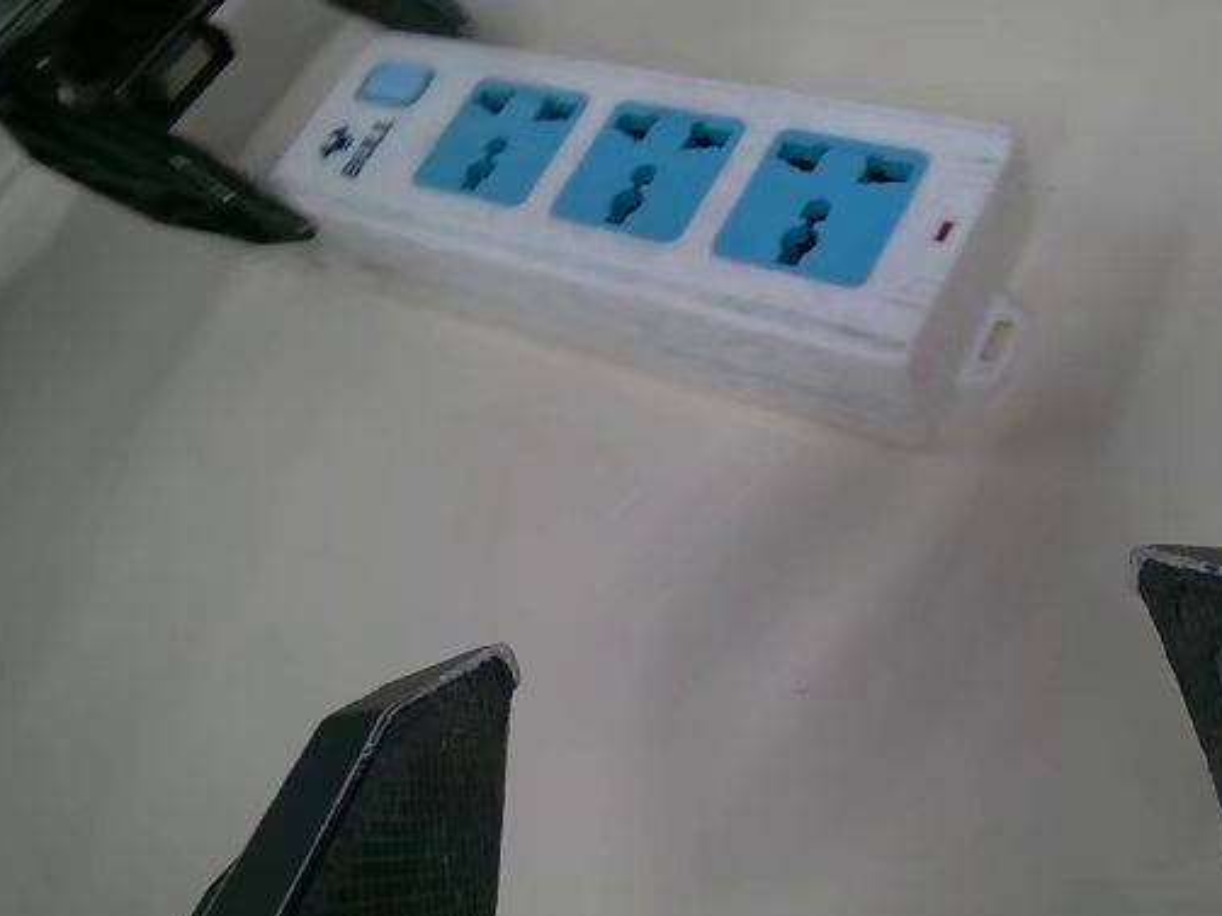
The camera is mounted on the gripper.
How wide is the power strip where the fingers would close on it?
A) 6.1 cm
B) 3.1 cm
A

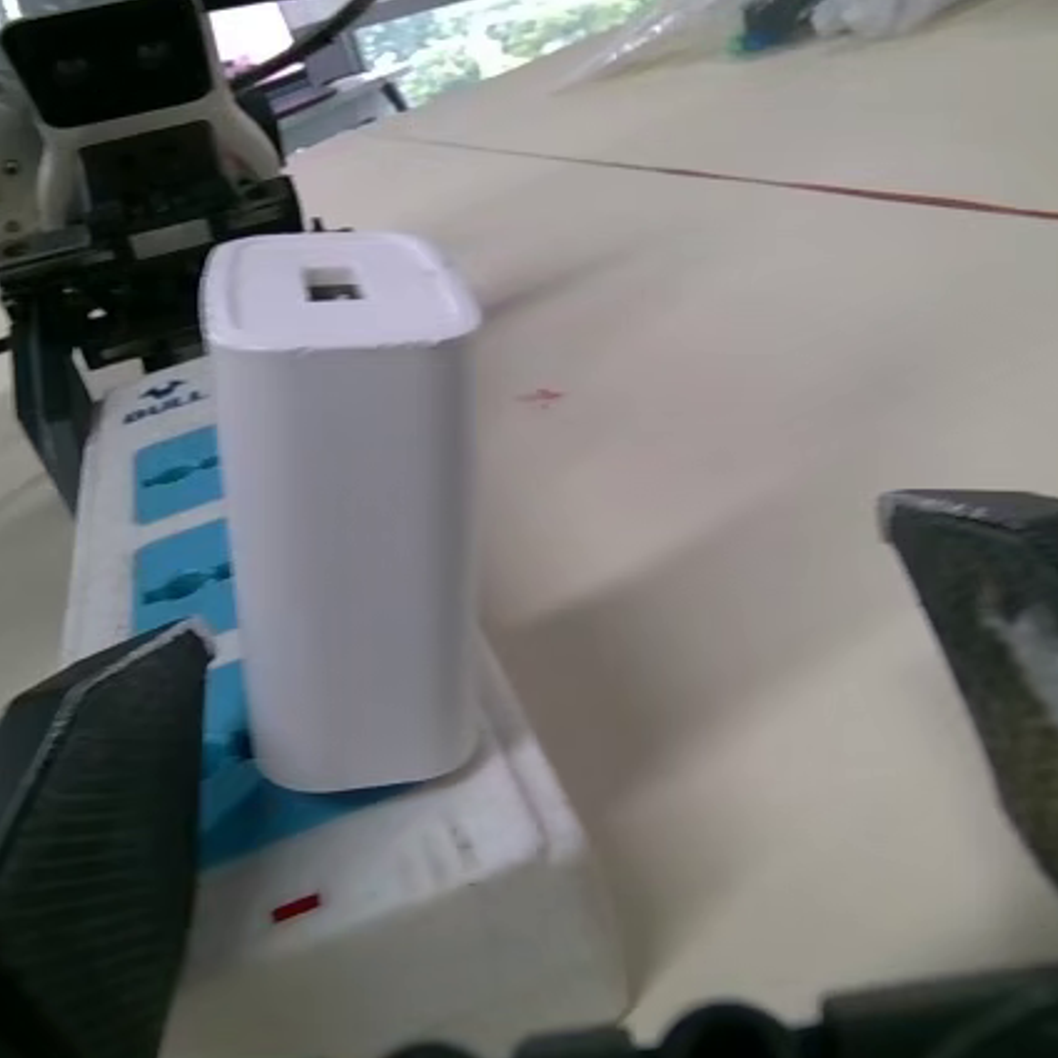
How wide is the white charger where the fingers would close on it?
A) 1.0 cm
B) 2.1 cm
B

